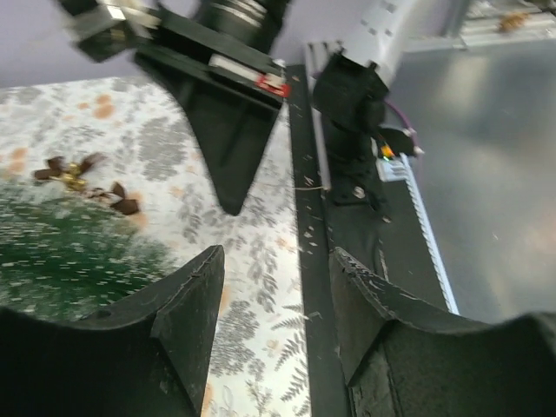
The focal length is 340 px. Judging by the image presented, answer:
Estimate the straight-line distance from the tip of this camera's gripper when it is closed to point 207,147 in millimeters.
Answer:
114

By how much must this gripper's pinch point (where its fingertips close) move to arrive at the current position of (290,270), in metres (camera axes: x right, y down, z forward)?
(0.016, 0.054, 0.273)

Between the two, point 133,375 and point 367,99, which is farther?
point 367,99

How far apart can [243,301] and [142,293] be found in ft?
1.06

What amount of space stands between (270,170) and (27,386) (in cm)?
48.4

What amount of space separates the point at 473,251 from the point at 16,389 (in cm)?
46.3

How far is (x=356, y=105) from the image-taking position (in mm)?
399

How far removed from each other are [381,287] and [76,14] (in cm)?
24.3

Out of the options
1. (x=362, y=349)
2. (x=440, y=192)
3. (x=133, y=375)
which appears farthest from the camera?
(x=440, y=192)

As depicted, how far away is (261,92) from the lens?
0.680 ft

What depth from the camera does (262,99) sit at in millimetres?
215

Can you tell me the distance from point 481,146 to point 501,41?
0.999ft

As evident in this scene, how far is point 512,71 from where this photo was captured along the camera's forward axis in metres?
0.60

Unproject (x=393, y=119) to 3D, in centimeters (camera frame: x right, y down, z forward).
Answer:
(18.7, -15.1, 55.4)

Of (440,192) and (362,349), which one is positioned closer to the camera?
(362,349)

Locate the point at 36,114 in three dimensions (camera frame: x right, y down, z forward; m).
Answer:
(-0.471, -0.189, 0.649)

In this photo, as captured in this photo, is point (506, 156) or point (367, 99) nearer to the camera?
point (367, 99)

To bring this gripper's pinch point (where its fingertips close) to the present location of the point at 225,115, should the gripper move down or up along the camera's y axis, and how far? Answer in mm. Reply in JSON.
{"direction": "up", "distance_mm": 85}

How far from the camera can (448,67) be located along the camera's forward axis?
2.039 feet

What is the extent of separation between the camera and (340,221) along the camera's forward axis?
17.87 inches

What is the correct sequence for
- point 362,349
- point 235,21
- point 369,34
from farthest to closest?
point 369,34 → point 235,21 → point 362,349

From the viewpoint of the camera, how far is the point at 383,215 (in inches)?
17.72

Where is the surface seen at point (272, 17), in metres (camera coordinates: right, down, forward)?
(-0.005, -0.128, 0.223)

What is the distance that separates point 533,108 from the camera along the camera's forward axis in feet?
1.78

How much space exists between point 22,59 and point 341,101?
703mm

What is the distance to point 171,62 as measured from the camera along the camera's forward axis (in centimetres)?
20.9

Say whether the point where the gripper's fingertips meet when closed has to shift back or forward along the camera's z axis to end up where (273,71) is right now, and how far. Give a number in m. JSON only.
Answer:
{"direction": "forward", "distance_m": 0.057}
